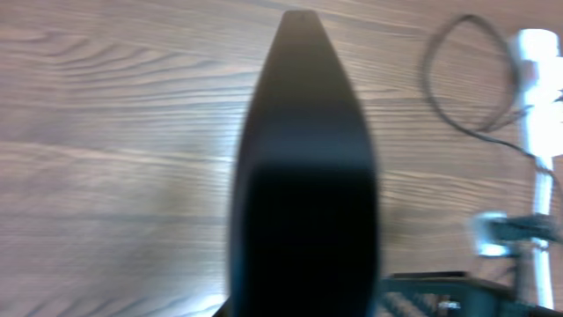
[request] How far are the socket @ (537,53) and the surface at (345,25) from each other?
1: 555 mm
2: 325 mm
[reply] 2
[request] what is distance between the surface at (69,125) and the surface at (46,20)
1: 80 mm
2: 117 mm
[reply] 2
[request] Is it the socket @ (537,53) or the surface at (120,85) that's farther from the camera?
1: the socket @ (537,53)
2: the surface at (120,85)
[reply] 1
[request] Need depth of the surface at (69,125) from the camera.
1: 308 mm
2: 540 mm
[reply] 1
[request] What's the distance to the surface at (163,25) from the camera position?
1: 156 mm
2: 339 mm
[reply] 2
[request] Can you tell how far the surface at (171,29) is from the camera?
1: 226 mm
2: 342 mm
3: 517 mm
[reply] 2
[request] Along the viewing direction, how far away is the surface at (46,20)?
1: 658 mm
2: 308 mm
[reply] 2
